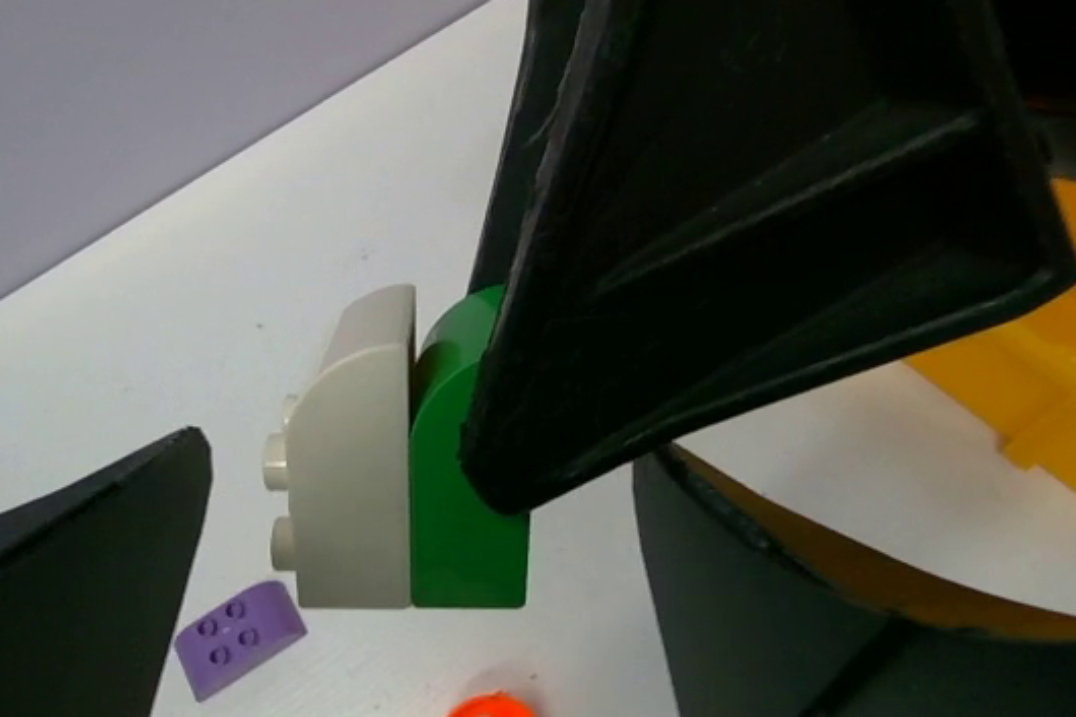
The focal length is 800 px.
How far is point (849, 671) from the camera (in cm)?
7.0
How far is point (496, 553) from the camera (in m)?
0.13
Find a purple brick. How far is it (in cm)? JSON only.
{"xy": [256, 624], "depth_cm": 39.6}
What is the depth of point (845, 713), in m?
0.07
